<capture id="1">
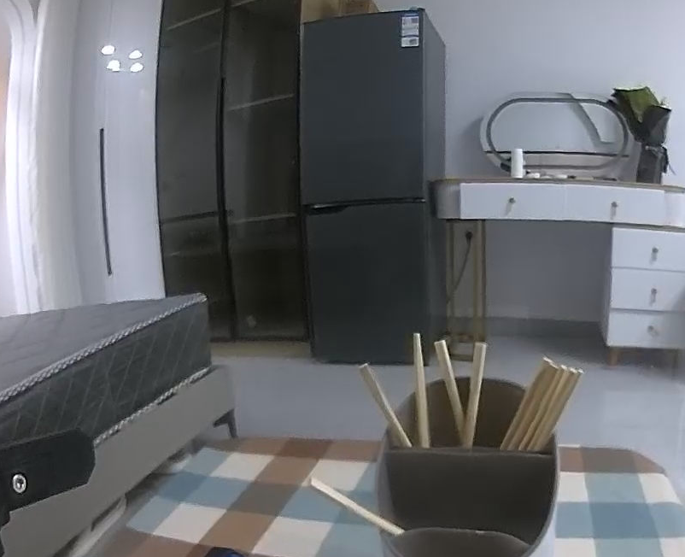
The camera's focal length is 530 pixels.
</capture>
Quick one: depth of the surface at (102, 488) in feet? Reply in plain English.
Roughly 3.0 feet.

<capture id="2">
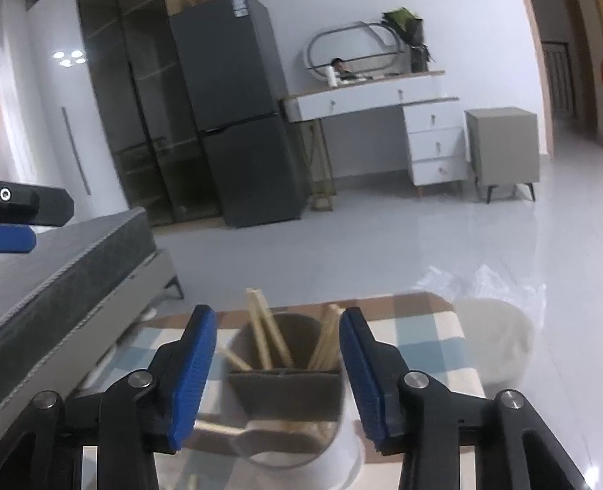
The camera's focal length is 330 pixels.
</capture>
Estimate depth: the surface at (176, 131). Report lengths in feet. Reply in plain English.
The depth is 6.3 feet.

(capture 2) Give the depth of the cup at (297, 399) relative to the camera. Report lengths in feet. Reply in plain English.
It's 0.9 feet away.

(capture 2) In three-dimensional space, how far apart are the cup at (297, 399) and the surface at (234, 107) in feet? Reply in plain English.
Estimated: 5.6 feet.

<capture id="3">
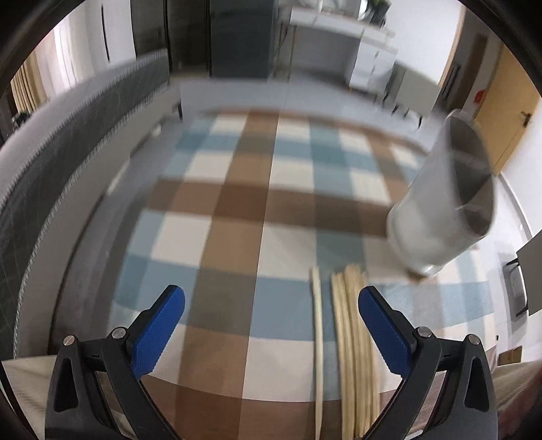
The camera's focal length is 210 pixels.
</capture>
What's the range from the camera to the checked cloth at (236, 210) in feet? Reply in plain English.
About 0.8 feet from the camera.

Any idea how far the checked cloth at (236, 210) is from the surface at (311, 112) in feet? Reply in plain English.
roughly 3.8 feet

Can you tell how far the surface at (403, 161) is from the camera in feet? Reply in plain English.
I'd say 1.2 feet.

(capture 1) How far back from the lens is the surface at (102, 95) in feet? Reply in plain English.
The camera is 8.1 feet from the surface at (102, 95).

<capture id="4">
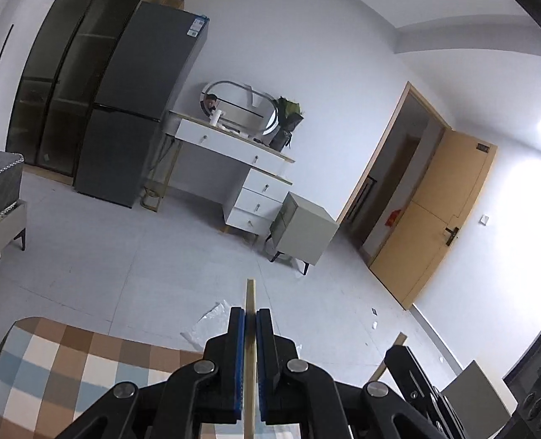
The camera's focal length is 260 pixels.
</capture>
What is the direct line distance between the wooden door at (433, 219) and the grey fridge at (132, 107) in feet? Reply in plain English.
Around 9.4 feet.

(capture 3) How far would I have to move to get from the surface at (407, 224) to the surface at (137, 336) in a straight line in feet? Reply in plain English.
About 0.8 feet.

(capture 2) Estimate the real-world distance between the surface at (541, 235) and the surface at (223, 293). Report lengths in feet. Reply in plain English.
My estimate is 4.6 feet.

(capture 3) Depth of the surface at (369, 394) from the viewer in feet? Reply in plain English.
Its depth is about 0.5 feet.

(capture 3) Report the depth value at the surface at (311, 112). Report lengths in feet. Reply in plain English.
It's roughly 3.7 feet from the lens.

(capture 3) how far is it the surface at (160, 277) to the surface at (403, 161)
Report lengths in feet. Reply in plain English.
1.5 feet

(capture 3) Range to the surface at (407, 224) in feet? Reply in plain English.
The depth is 0.7 feet.

